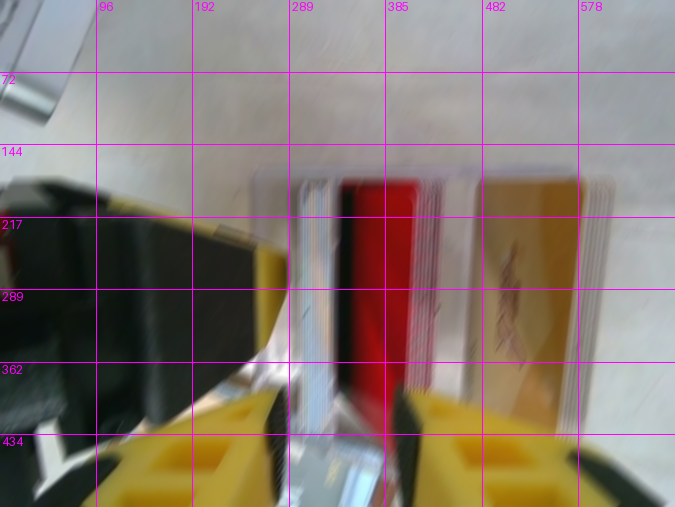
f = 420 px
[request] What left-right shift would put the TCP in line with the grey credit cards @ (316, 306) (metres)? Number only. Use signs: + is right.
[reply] -0.007
